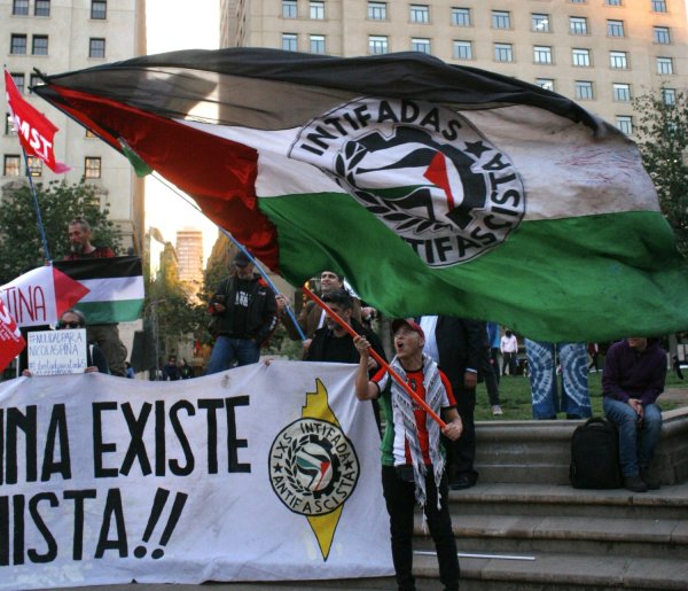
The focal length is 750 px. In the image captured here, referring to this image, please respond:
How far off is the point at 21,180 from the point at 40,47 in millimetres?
10812

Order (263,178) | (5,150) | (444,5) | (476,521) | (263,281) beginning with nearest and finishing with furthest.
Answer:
(263,178), (476,521), (263,281), (5,150), (444,5)

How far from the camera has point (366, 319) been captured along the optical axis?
7.95 m

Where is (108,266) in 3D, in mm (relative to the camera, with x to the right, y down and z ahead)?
(-2350, -286, 7492)

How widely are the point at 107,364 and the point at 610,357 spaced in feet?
15.4

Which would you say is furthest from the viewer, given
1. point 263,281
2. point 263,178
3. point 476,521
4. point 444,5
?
point 444,5

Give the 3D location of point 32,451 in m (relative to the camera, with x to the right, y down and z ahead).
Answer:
(-2.44, 1.22, 5.89)

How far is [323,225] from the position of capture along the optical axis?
505 centimetres

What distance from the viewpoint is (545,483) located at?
21.4 feet

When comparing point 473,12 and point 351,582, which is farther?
point 473,12

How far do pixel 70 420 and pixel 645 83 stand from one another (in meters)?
67.5

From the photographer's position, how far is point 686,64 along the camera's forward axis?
66.0 metres

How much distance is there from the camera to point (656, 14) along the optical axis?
66.2 m

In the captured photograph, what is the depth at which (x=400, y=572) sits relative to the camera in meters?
4.79

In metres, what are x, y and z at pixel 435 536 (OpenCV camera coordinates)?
(0.57, 1.52, 4.73)

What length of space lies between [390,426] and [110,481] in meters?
2.40

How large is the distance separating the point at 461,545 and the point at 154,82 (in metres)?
4.07

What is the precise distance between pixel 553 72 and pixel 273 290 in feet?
202

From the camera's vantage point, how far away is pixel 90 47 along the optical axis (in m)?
52.3

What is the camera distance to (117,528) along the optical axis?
5.78 metres

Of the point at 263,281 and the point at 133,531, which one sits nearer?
the point at 133,531

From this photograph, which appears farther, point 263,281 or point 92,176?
point 92,176

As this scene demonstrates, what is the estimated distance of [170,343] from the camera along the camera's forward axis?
233 feet
